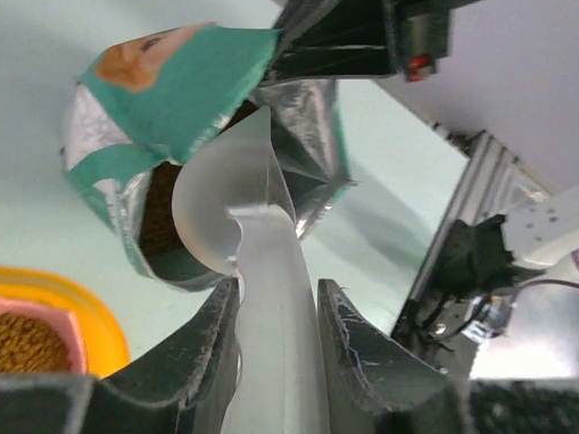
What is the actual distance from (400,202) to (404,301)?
0.499ft

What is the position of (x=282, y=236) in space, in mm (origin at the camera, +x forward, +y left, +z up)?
(153, 2, -6)

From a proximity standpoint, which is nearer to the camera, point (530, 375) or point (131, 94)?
point (131, 94)

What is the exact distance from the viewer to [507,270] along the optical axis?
562 mm

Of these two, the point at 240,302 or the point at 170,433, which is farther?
the point at 240,302

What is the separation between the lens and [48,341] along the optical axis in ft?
1.480

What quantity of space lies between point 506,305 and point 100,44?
26.35 inches

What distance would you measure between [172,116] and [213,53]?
42 mm

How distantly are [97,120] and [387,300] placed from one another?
18.17 inches

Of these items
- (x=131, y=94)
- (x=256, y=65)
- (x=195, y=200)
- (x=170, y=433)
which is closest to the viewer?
(x=170, y=433)

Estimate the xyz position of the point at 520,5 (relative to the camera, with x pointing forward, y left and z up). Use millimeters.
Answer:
(698, -329, 302)

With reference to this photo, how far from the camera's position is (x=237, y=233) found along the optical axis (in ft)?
0.541

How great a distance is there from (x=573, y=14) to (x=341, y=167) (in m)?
0.591

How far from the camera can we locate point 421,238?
71.5cm

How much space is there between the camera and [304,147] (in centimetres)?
28.8

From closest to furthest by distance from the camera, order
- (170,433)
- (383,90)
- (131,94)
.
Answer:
(170,433) → (131,94) → (383,90)

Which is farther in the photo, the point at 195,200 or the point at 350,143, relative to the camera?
the point at 350,143

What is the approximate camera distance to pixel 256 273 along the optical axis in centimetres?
14.2

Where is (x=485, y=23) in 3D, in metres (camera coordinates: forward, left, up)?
(0.739, -0.295, 0.292)

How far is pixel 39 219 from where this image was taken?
515 mm

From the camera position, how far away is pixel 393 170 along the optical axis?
74.5 centimetres

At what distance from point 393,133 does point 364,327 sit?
712mm

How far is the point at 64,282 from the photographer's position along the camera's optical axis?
497 millimetres
